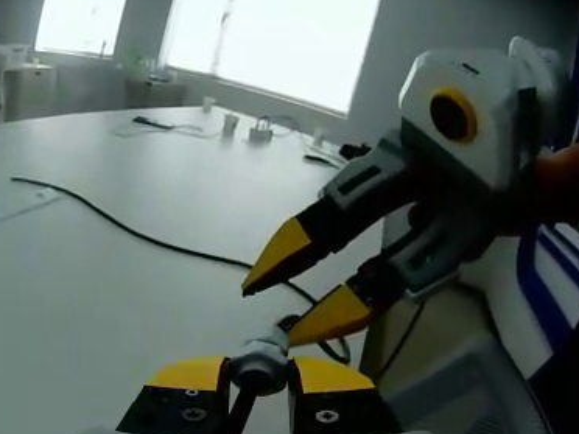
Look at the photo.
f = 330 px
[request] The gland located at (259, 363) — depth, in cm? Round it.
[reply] 11 centimetres
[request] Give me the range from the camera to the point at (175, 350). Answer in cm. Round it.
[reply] 32 centimetres
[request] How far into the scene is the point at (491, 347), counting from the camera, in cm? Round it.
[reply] 23 centimetres
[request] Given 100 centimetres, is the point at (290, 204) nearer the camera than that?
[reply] yes
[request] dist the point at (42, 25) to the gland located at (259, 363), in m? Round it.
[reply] 5.32 metres
